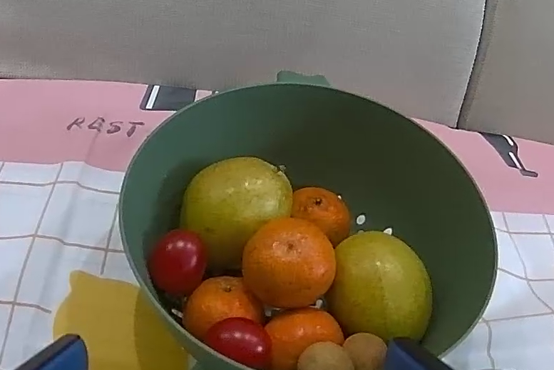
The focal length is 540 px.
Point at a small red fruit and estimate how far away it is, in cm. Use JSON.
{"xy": [176, 265], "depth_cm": 28.1}
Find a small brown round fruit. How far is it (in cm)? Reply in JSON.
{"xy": [323, 365], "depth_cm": 24.1}
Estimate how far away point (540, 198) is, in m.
0.41
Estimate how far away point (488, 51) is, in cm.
46.6
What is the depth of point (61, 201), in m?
0.35
